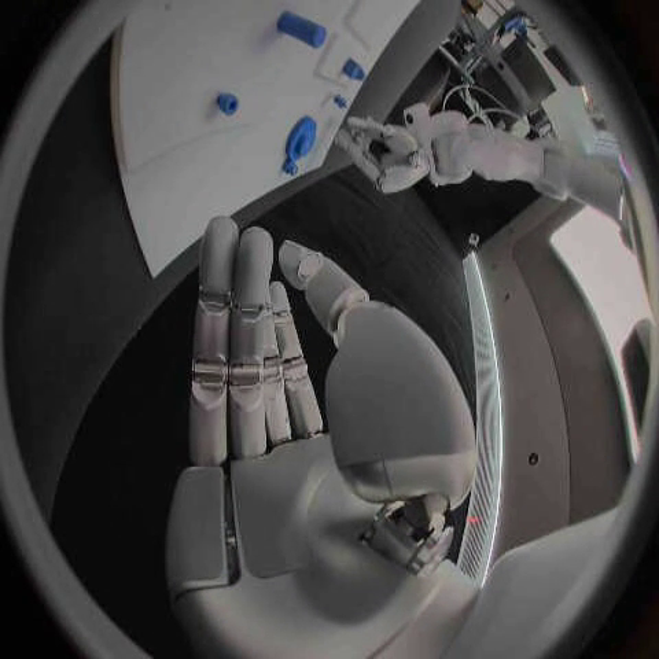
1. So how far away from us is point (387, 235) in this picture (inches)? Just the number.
49.3
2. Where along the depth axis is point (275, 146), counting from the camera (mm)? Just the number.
200
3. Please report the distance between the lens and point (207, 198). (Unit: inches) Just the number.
6.5
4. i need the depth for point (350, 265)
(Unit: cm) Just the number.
95.0
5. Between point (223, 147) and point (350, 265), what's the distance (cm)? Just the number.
86.0
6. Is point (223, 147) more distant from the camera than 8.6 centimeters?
yes
